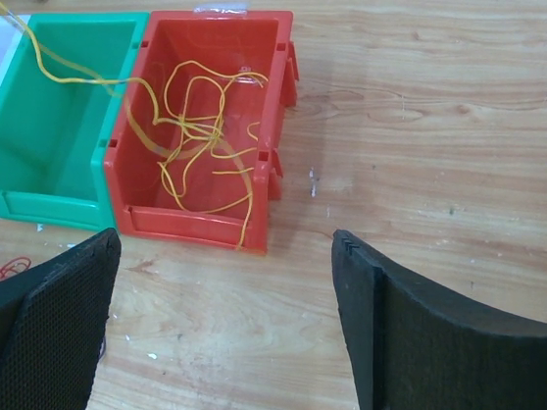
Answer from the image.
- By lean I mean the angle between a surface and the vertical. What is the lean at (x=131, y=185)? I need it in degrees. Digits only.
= 1
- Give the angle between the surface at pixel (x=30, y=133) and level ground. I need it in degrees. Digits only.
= 89
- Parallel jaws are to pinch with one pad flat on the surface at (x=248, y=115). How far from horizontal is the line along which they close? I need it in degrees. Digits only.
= 89
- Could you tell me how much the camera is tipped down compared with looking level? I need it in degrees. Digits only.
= 69
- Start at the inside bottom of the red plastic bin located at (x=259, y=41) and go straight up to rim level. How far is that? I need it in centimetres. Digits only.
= 7
